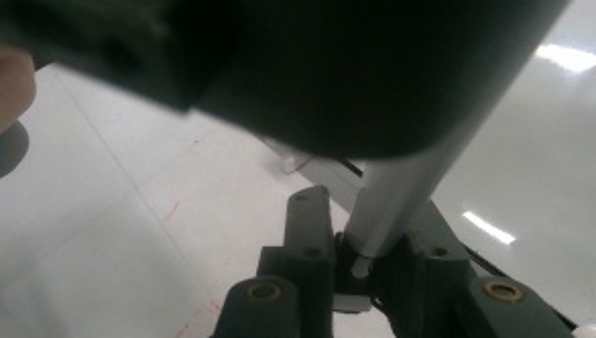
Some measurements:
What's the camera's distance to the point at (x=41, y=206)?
0.311 m.
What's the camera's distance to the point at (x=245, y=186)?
0.262 m.
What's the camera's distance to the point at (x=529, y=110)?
0.238 m.
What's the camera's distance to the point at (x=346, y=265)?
0.115 m.
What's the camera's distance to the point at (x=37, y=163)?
0.348 m.
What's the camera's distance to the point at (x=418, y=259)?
0.092 m.
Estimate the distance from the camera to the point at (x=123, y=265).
0.252 m.
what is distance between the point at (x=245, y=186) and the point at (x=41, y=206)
0.155 m.
